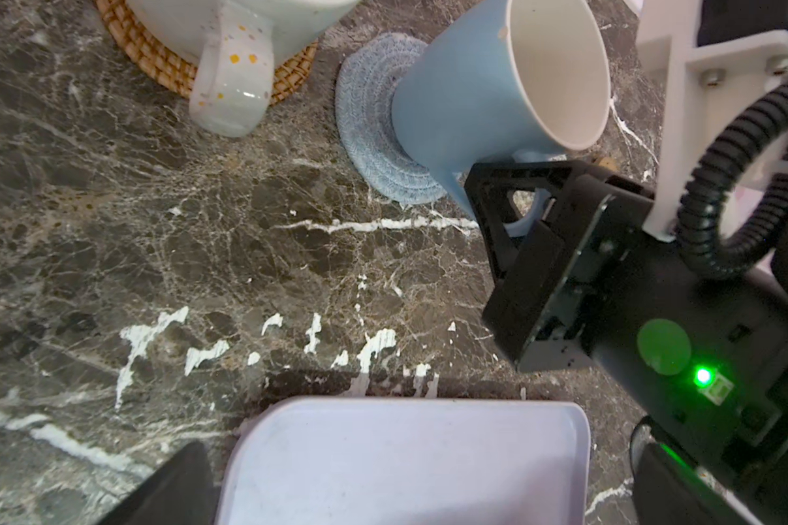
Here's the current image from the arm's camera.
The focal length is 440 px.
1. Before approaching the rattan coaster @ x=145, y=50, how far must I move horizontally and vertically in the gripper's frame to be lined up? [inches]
4.7 in to the left, then 2.4 in up
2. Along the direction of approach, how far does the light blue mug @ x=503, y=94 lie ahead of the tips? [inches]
5.2 in
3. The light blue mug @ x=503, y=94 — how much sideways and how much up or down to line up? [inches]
1.5 in to the right, then 1.8 in up
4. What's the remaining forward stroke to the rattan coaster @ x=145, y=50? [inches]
5.8 in
